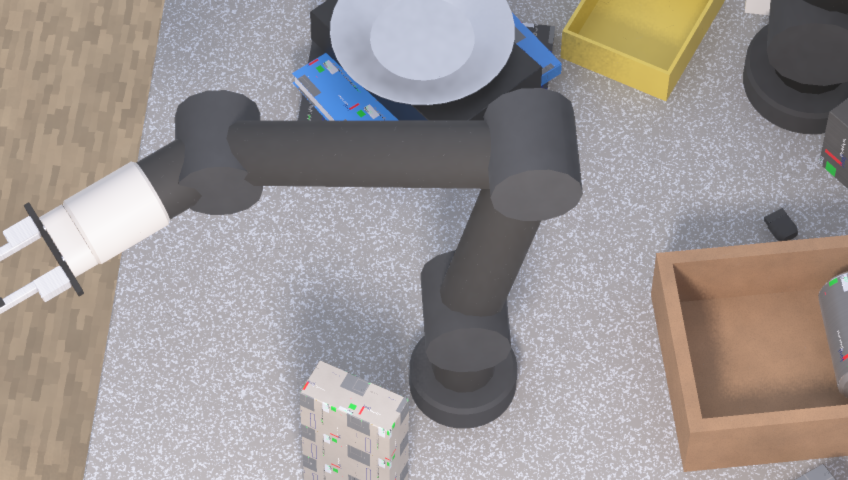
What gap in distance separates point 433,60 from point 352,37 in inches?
3.33

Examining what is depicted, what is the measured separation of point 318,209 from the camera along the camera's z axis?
10.045ft

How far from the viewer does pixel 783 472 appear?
2902 mm

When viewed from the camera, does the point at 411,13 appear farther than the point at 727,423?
Yes

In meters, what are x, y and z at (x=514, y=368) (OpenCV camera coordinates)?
(0.086, 0.123, 2.923)

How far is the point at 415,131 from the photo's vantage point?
266.9 centimetres

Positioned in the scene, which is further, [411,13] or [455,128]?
[411,13]

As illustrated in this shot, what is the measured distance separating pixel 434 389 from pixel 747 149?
0.442 meters

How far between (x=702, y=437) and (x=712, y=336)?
16.1cm

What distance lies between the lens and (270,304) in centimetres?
300.0

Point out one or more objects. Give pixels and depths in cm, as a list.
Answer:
- plate [422,46]: 307.4 cm

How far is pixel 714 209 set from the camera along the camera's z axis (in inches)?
120.71

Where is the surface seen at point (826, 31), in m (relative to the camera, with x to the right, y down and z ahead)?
(0.393, -0.203, 2.988)

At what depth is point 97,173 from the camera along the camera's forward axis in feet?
13.200

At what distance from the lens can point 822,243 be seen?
295.5 centimetres

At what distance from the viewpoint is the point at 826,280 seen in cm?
300.0

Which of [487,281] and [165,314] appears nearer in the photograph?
[487,281]

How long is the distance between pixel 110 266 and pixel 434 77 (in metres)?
1.002
